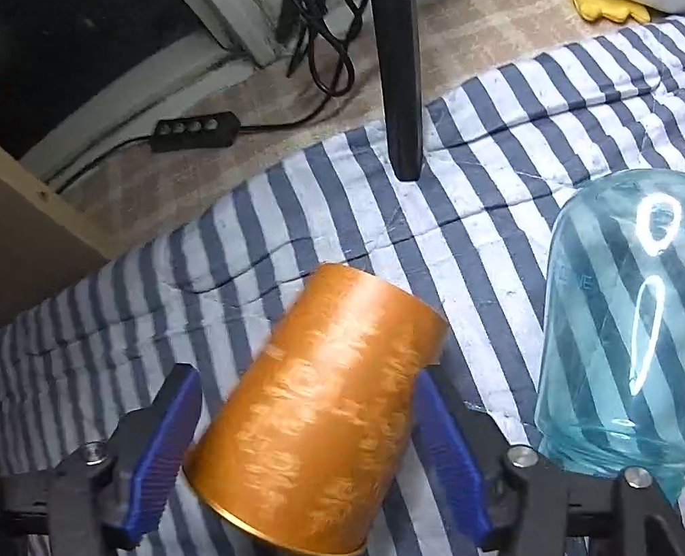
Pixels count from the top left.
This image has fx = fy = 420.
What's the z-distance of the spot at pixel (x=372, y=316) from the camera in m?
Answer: 0.126 m
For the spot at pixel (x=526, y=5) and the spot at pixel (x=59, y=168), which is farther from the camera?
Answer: the spot at pixel (x=59, y=168)
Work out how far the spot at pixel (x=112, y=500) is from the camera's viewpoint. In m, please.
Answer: 0.063 m
